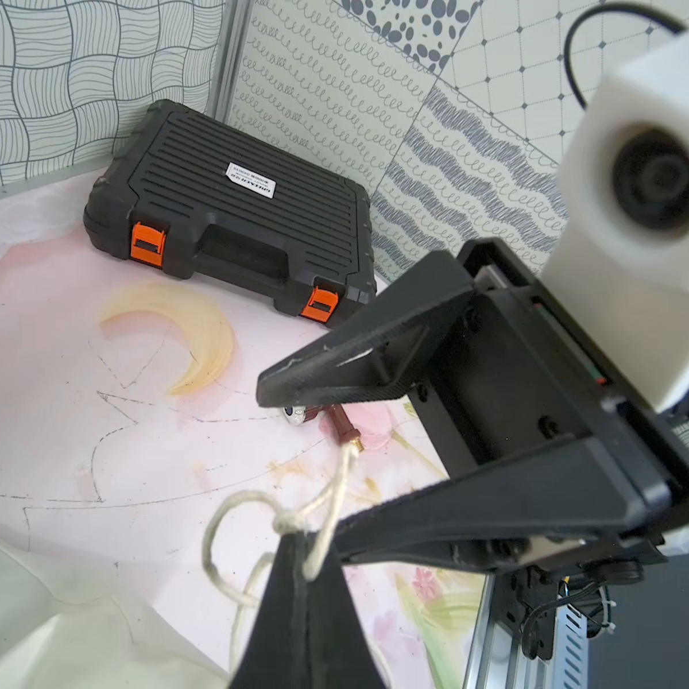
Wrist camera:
[request] Camera distance of the black case? No need to be exact.
[reply] Roughly 20 in from the viewpoint.
[request] In this image, is the black case narrower than 30 in? Answer yes or no.
[reply] Yes.
